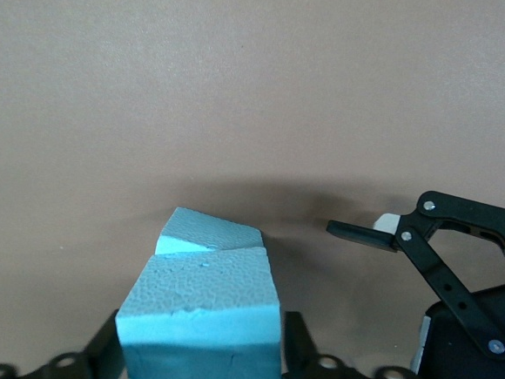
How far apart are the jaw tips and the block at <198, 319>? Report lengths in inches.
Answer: about 2.0 inches
